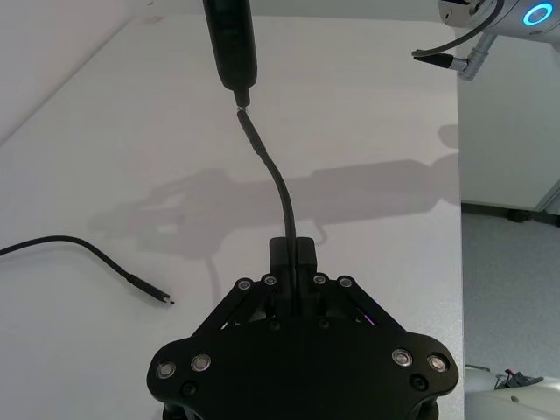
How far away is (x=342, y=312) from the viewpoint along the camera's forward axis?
0.135m

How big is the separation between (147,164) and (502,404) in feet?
2.305

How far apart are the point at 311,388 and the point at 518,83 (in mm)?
969

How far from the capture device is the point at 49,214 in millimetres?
322

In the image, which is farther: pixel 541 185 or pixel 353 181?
pixel 541 185

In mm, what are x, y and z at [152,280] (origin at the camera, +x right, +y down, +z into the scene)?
(-100, 55, 271)

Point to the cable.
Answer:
(282, 186)

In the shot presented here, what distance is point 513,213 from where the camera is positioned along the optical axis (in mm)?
1150

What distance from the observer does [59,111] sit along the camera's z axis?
43.5cm

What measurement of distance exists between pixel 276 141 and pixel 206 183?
8.7 cm

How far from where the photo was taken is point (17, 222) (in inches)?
12.54

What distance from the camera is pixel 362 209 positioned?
0.976ft

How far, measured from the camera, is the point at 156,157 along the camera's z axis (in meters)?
0.360

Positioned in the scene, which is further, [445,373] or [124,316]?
[124,316]

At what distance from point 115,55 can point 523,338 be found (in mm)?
1153

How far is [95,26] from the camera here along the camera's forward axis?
54.0 centimetres

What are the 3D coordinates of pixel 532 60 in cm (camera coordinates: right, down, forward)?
(56.4, -33.5, 75.9)

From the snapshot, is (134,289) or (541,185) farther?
(541,185)
